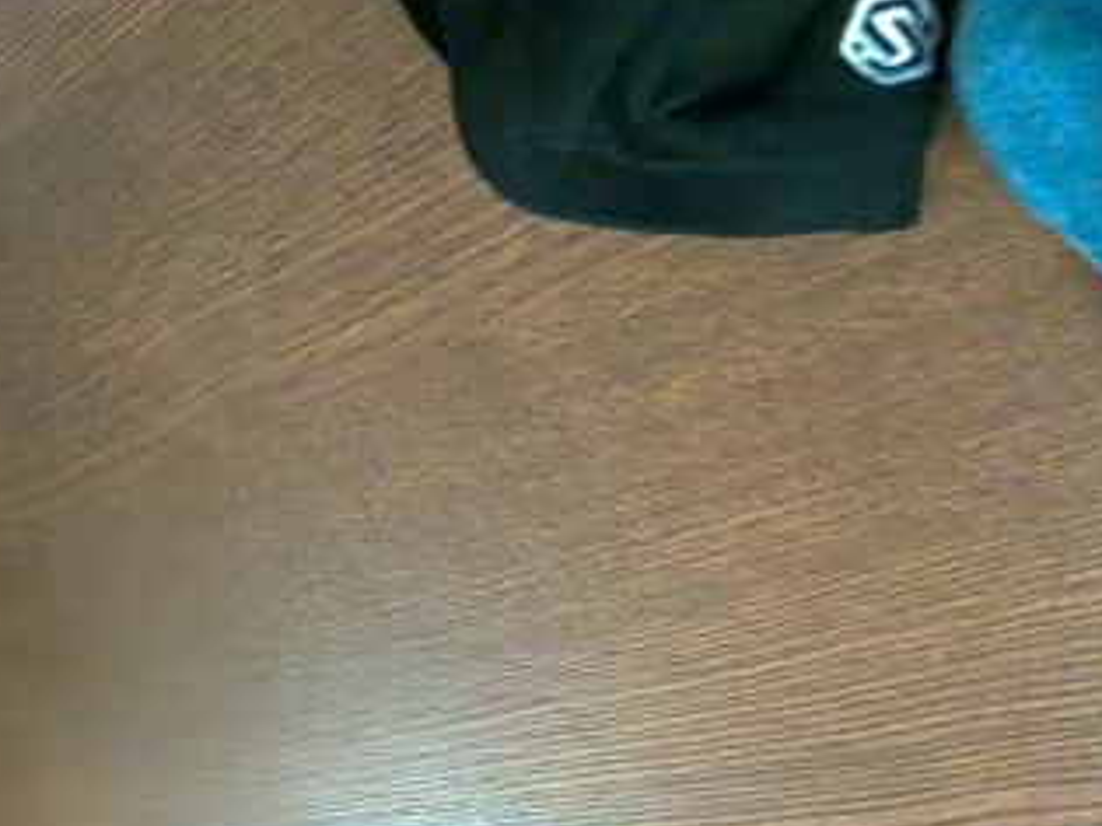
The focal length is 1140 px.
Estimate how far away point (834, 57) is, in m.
0.208
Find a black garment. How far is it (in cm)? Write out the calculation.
Pixel: (694, 89)
Edges: (456, 94), (935, 94)
Size in pixels = 935 − 456 = 479 px
Physical size ≈ 8.9 cm
Depth = focal length × physical size / size in pixels = 1140 × 8.9 / 479 = 21.2 cm
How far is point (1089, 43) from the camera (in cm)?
17.2
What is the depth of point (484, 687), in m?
0.314
